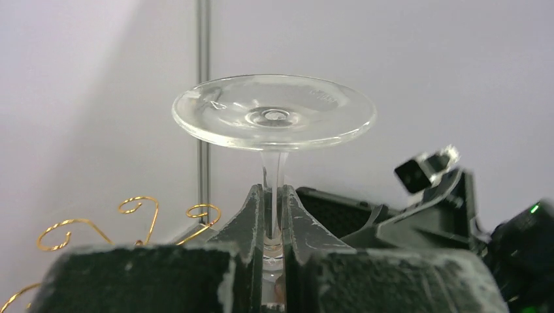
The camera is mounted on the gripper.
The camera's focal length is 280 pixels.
Report the depth value at the surface at (66,63). Use inches.
Answer: approximately 19.8 inches
Report the depth value at the surface at (434,146). Use inches.
Answer: approximately 23.1 inches
Report the depth value at the surface at (360,149). Use inches.
Answer: approximately 25.9 inches
